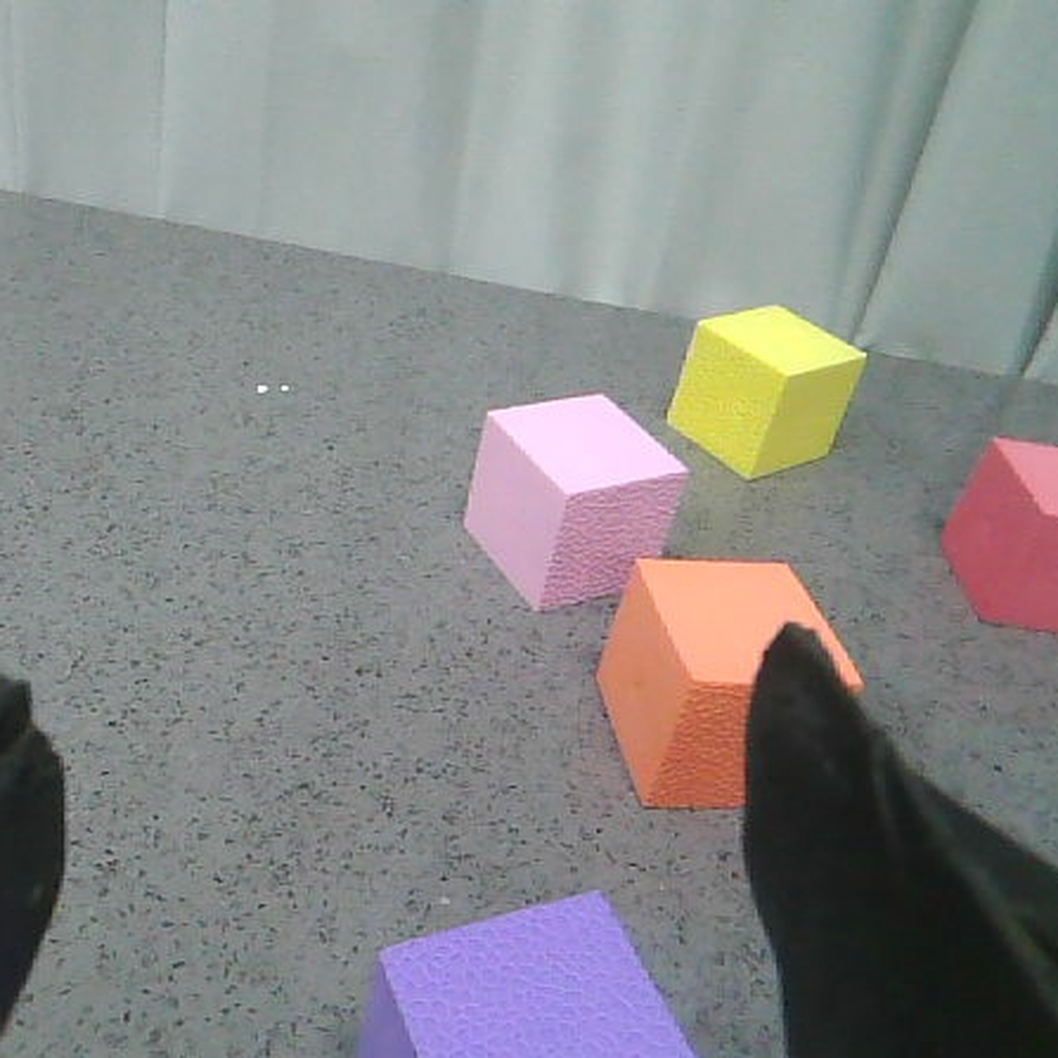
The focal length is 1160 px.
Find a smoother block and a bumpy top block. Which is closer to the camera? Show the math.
Smoother block: at (697, 626), depth ≈ 37.7 cm
Bumpy top block: at (770, 379), depth ≈ 54.5 cm
Compare the depths: 37.7 < 54.5
Answer: smoother block
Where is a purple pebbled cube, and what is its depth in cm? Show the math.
Position in the image: (521, 1023)
Edges: (368, 1014), (671, 1014)
Size in the image = 671 - 368 = 303 px
True size ≈ 6.9 cm
Distance = focal length × true size / size in the image = 1160 × 6.9 / 303 = 26.4 cm
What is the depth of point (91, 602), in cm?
42.9
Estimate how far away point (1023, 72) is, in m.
0.616
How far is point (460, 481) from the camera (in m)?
0.532
